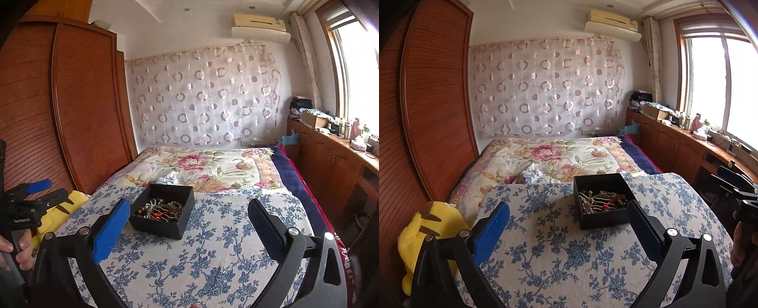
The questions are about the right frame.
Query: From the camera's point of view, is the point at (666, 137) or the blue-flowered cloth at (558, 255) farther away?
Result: the point at (666, 137)
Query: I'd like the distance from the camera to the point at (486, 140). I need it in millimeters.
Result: 2057 millimeters
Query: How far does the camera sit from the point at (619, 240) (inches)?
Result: 10.3 inches
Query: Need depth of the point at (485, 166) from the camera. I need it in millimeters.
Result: 920 millimeters
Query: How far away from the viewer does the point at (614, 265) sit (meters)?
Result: 0.212 meters
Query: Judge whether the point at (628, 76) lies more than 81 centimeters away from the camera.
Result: yes
